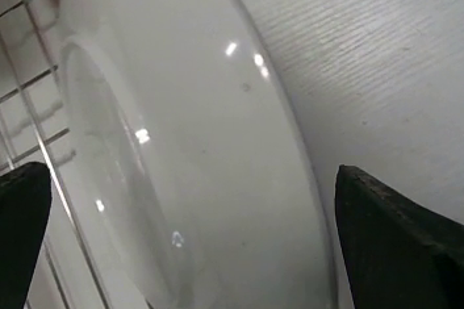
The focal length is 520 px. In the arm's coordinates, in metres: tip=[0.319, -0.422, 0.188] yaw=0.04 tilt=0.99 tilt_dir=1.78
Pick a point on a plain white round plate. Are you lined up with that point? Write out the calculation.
Plain white round plate: pixel (180, 100)
Spot straight below the gripper: (189, 176)
Offset right in the image ≈ 0.003 m
Offset up in the image ≈ 0.020 m
Image right, in the arm's axes = (cos(yaw), sin(yaw)) = (cos(0.04), sin(0.04)) = (0.999, 0.040)
Image up, in the arm's axes = (-sin(yaw), cos(yaw)) = (-0.040, 0.999)
Move = offset right × image right + offset up × image up = 0.003 × (0.999, 0.040) + 0.020 × (-0.040, 0.999) = (0.002, 0.020) m
New position = tip + move = (0.319, -0.422) + (0.002, 0.020) = (0.321, -0.402) m
Length of the move = √(0.002² + 0.020²) = 0.02010 m
Lined up (within 0.02 m)? 0.02010 ≥ 0.02, so no
